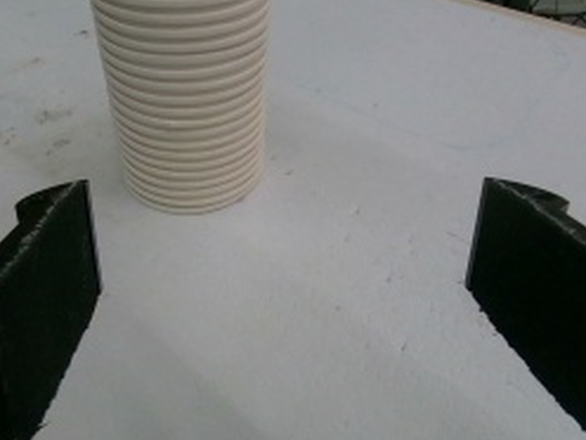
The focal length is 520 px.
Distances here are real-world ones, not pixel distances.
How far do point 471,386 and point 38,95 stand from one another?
287mm

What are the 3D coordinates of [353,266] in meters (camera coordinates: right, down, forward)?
(0.025, 0.020, 0.223)

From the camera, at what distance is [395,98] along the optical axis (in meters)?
0.328

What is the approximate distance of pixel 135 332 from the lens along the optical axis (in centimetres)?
19.0

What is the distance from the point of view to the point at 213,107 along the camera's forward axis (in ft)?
0.683

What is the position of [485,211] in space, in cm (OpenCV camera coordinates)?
(4.0, -0.2, 11.3)

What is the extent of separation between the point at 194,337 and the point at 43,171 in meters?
0.132

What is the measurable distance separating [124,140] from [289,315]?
107mm

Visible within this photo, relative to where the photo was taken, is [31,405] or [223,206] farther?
[223,206]

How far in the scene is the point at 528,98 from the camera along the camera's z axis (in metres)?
0.338

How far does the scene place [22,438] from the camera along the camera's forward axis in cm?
7.4

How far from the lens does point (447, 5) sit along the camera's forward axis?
1.453 ft

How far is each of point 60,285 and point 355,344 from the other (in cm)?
12.8

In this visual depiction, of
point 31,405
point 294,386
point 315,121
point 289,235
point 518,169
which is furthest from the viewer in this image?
point 315,121

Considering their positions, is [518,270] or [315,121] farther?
[315,121]

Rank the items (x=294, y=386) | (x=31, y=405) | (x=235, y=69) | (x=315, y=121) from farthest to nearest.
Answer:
(x=315, y=121) → (x=235, y=69) → (x=294, y=386) → (x=31, y=405)

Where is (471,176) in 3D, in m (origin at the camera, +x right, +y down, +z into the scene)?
(0.091, -0.022, 0.275)

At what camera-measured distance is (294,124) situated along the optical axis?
0.988ft

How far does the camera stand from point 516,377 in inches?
7.50

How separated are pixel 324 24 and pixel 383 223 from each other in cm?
22.1

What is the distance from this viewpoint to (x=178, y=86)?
0.197m

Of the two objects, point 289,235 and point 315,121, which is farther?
point 315,121

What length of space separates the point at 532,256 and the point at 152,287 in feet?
0.493
